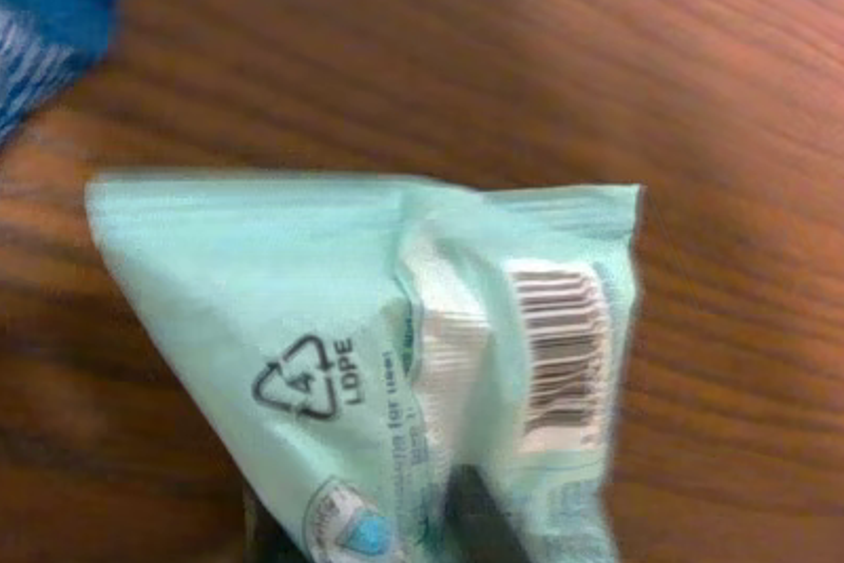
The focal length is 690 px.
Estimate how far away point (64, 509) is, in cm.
9.3
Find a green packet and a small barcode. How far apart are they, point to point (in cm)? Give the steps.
Green packet: pixel (385, 317), depth ~ 8.8 cm
Small barcode: pixel (558, 289), depth ~ 9.8 cm
Offset in the image plane ~ 2.5 cm
Depth offset = 9.8 - 8.8 = 1.0 cm
Straight-line distance = sqrt(offset in the image plane**2 + depth offset**2) = sqrt(2.5**2 + 1.0**2) = 2.7 cm
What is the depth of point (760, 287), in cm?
15.0
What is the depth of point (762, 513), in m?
0.15
